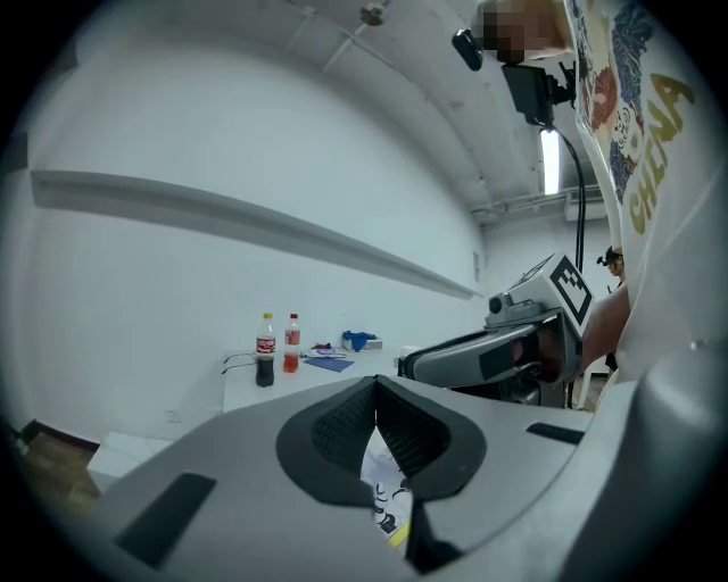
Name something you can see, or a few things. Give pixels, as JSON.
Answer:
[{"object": "white printed page", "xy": [382, 484]}]

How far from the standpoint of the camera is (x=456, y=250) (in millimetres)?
2237

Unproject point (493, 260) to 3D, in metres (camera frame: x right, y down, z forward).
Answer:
(2.652, -0.649, 3.180)

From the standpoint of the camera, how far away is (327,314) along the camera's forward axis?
1.13m

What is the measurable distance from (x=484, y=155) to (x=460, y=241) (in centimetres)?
134.8

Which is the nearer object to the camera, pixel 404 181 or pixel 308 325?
pixel 308 325

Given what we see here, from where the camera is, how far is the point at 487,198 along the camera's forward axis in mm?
2367

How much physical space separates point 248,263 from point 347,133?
4.060 feet

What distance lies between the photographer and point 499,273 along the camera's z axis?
10.050ft

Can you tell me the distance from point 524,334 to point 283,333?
3.488 feet

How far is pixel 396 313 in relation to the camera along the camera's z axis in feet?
5.21

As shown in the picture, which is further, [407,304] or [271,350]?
[407,304]

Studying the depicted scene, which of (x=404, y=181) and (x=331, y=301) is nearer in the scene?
(x=331, y=301)

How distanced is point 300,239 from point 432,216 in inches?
59.75

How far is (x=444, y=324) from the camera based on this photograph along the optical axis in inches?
87.60

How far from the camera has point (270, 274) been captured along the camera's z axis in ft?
2.96

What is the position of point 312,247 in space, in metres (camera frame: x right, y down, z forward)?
(-0.368, -0.288, 1.076)

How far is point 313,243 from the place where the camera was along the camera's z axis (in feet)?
3.55
